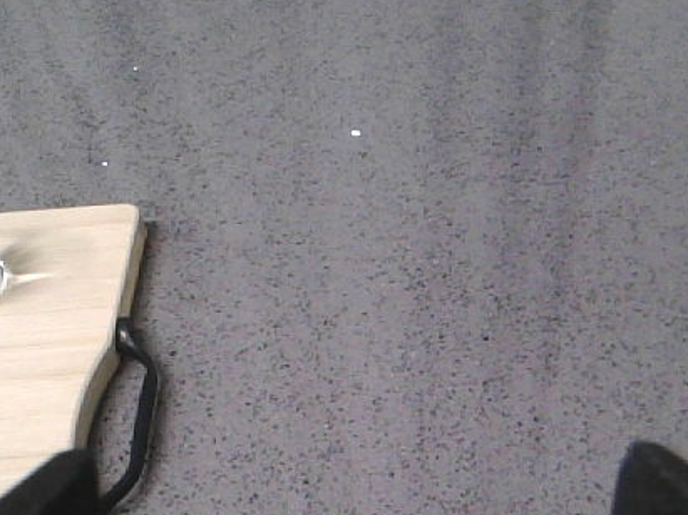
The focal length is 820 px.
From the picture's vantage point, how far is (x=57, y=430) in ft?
1.115

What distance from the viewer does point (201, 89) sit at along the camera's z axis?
55.7cm

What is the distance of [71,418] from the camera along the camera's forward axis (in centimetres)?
34.3

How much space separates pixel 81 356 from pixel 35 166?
18.6 cm

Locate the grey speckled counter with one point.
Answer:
(529, 233)

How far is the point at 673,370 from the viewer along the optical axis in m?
0.357

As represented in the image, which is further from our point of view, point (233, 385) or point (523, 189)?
point (523, 189)

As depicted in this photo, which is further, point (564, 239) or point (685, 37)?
point (685, 37)

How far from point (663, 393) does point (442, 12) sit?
0.359m

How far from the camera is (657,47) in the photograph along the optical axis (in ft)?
1.809

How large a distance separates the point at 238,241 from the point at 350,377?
114mm

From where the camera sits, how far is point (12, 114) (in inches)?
21.77

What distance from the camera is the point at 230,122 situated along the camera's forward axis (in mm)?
526

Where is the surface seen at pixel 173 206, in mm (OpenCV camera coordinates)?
(-97, -29, 470)

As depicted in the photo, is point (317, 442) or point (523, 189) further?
point (523, 189)

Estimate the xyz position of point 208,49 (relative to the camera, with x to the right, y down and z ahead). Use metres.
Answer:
(-0.097, -0.149, 0.596)

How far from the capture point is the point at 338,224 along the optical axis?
0.447 m

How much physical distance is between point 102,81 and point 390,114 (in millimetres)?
205
